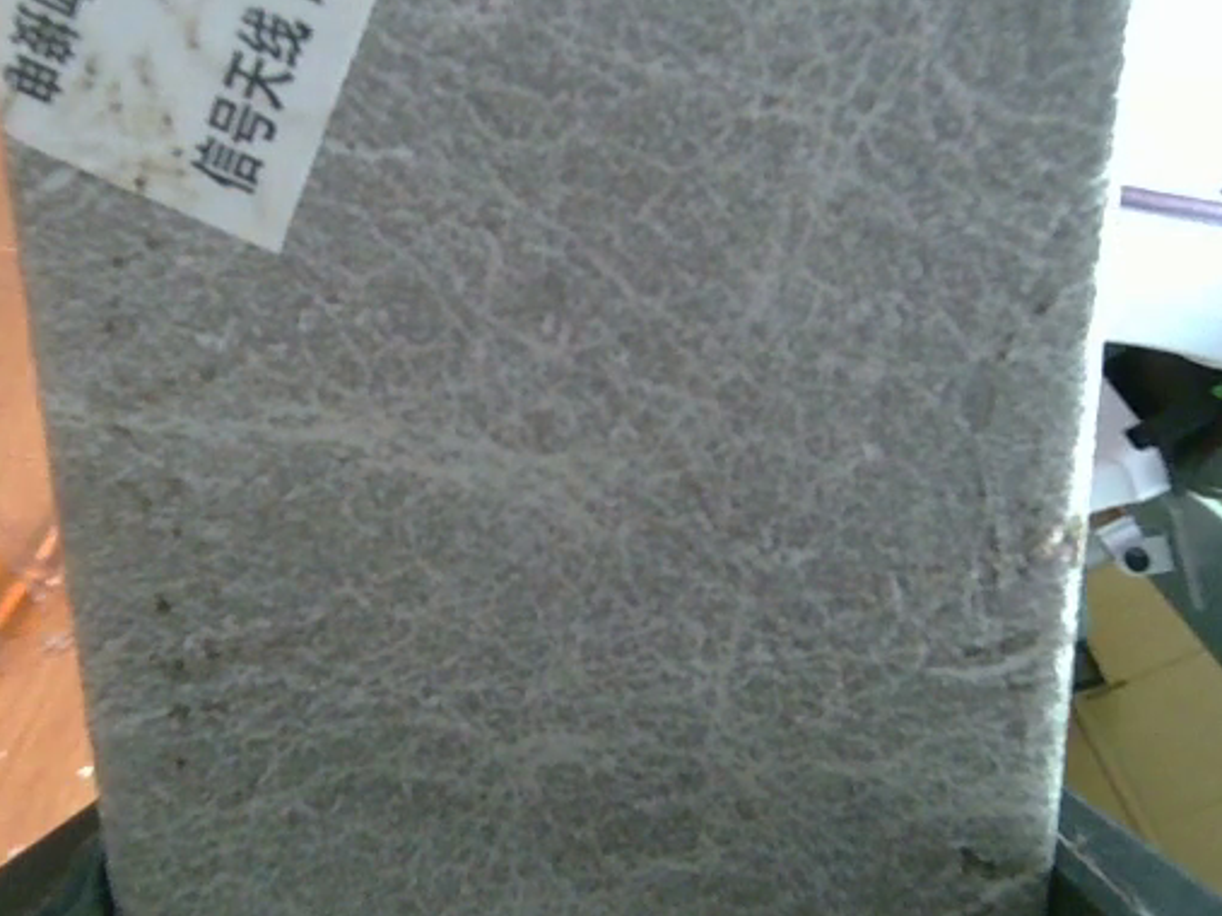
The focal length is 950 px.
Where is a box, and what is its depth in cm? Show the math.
Location: (562, 464)
Edges: (49, 438), (1090, 438)
Size in the image = 1090 − 49 = 1041 px
True size ≈ 6.2 cm
Distance from the camera = focal length × true size / size in the image = 950 × 6.2 / 1041 = 5.7 cm
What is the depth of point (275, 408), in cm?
5.7
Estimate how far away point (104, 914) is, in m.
0.06
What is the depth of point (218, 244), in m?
0.06
